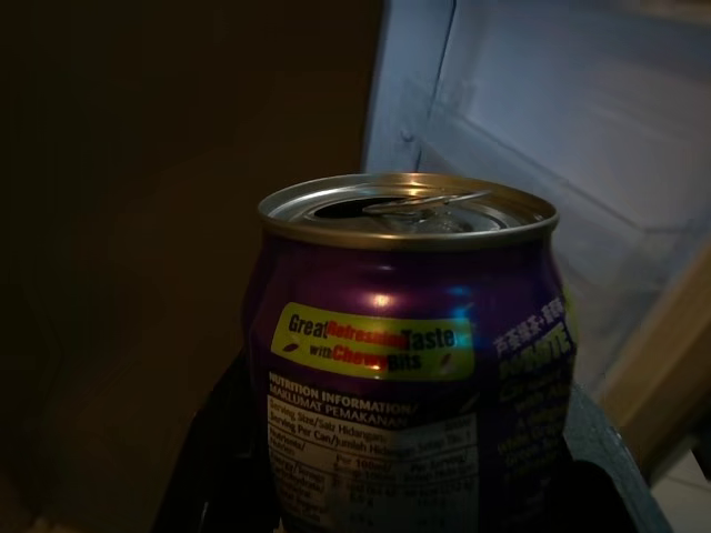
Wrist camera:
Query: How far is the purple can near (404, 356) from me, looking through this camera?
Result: 55 millimetres.
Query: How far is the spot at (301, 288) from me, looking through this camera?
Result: 60 millimetres.
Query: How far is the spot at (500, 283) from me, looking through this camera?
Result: 59 millimetres.
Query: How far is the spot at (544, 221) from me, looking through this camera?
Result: 66 millimetres.
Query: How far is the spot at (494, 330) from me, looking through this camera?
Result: 58 millimetres.
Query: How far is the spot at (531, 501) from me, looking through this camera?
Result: 65 millimetres.
